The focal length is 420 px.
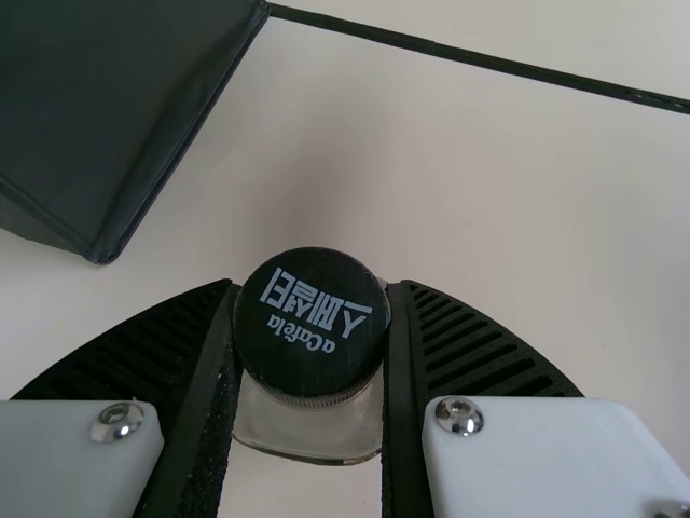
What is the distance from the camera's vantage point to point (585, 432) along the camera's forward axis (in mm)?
64

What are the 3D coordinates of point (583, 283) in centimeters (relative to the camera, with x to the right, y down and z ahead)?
(16.5, 2.1, 28.9)

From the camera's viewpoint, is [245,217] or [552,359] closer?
[552,359]

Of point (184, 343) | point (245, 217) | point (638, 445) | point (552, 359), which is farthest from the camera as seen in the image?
point (245, 217)

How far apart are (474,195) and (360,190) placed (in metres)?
0.087

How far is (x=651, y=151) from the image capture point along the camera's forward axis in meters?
0.332

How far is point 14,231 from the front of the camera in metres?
0.302

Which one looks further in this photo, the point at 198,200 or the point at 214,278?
the point at 198,200

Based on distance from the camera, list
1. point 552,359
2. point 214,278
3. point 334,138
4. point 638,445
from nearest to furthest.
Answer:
point 638,445 → point 552,359 → point 214,278 → point 334,138

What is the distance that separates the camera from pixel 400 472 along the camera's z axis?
0.068 meters

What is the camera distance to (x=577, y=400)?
0.228 feet

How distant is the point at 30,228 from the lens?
279 millimetres

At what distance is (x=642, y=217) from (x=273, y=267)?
312 mm

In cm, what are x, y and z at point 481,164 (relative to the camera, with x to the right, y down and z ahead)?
(10.7, -6.9, 33.0)

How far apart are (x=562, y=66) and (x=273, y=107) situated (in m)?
0.258

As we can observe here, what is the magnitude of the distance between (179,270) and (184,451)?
0.811ft

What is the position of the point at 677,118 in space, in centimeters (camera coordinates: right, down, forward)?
(27.5, -11.1, 34.5)

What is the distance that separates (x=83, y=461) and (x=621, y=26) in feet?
1.654

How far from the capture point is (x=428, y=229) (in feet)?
1.010

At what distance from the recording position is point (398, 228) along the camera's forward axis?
0.309 m

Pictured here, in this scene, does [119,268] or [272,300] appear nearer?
[272,300]

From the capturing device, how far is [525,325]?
0.278 metres

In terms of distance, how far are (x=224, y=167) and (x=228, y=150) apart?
1.7 cm
